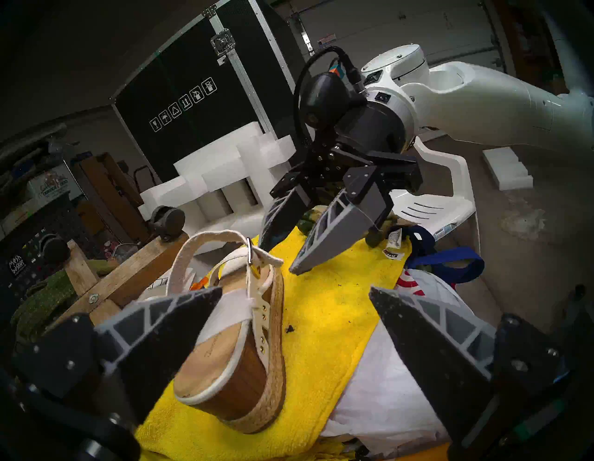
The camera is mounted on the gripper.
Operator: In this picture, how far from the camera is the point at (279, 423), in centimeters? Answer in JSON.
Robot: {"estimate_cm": 13.9}
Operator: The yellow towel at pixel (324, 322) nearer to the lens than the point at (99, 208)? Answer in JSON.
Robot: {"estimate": true}
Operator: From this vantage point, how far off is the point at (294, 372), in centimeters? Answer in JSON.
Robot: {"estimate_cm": 16.8}
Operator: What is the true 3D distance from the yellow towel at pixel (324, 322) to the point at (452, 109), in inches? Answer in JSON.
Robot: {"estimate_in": 10.0}
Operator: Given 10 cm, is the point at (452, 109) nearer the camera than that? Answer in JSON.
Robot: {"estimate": false}
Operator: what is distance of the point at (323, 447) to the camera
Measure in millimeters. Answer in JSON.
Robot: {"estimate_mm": 133}
